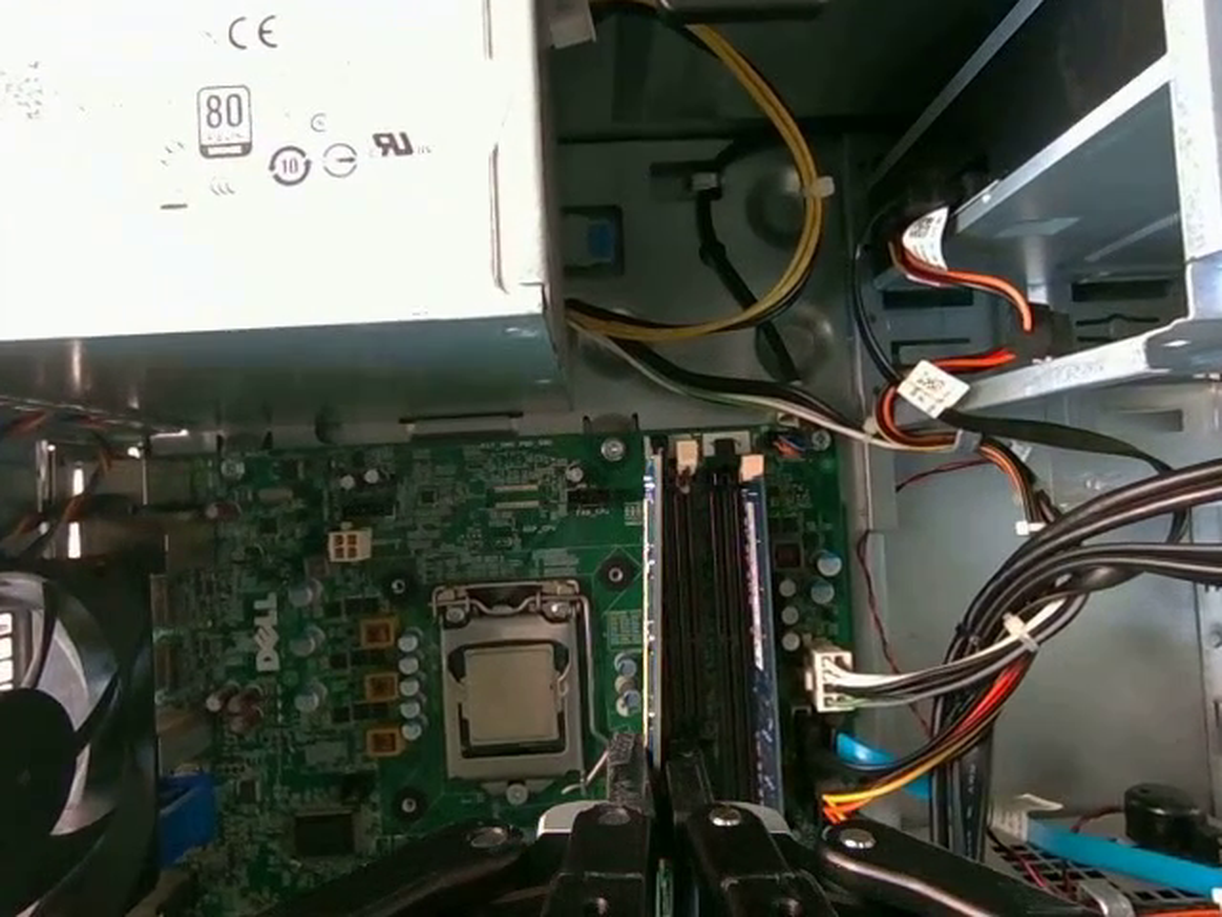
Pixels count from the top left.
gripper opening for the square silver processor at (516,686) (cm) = 4.9
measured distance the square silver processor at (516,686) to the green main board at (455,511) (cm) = 6.4
